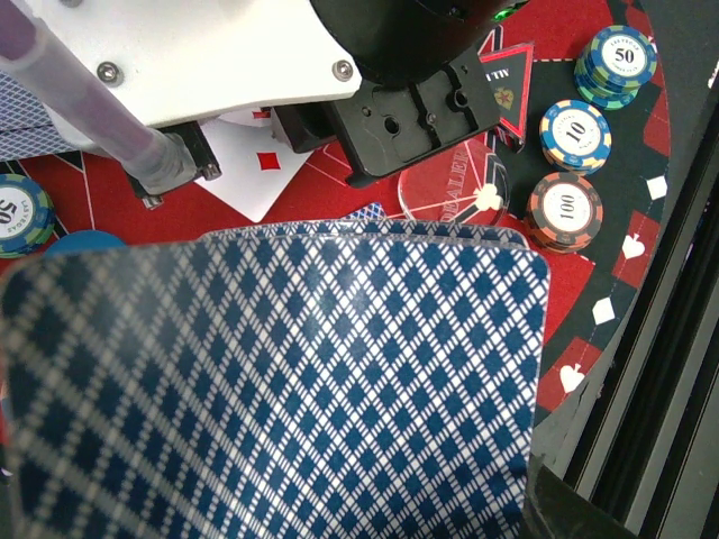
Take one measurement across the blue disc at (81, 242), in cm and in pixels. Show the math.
Real size ≈ 3.2 cm
Opposite edges: (50, 246), (117, 238)
Size in pixels = √((117 − 50)² + (246 − 238)²) = 67 px
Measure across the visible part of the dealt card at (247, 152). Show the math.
Real size ≈ 4.6 cm
Opposite edges: (218, 198), (265, 127)
Size in pixels = √((265 − 218)² + (198 − 127)²) = 85 px
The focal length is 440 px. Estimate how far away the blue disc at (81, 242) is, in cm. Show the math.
Distance = focal length × real size ÷ size in pixels = 440 × 3.2 ÷ 67 = 21.0 cm
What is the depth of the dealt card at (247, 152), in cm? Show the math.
Distance = focal length × real size ÷ size in pixels = 440 × 4.6 ÷ 85 = 23.8 cm
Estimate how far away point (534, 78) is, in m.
0.263
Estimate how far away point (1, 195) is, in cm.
21.3
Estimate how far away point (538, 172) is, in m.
0.250
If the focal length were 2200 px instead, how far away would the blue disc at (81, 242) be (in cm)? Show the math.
Distance = focal length × real size ÷ size in pixels = 2200 × 3.2 ÷ 67 = 105.1 cm
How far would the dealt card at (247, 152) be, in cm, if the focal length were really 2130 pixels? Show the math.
Distance = focal length × real size ÷ size in pixels = 2130 × 4.6 ÷ 85 = 115.3 cm
